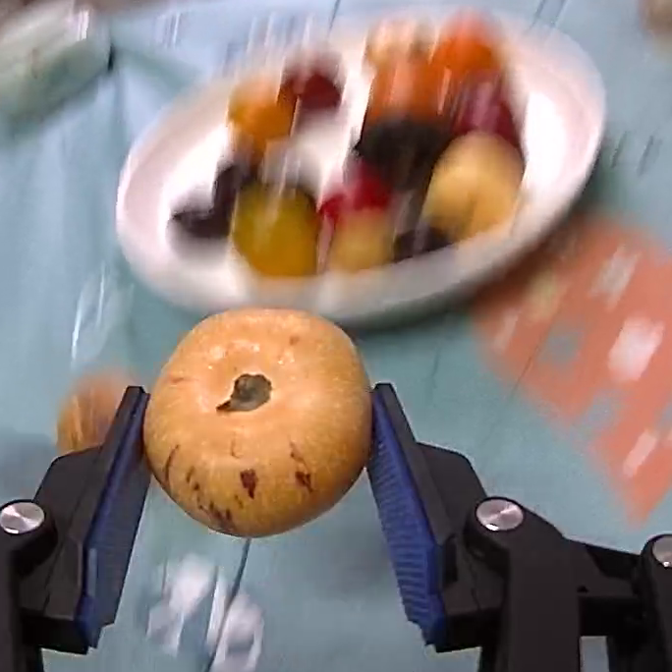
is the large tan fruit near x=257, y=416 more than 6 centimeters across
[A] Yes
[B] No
[B]

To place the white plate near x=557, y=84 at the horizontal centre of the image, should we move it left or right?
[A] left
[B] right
[A]

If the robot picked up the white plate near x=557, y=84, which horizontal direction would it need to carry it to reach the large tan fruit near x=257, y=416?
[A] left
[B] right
[A]

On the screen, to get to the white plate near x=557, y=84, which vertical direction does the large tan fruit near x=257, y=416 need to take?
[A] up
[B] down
[A]

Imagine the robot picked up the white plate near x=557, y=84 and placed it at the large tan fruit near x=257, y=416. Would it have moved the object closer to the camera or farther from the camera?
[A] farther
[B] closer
[B]

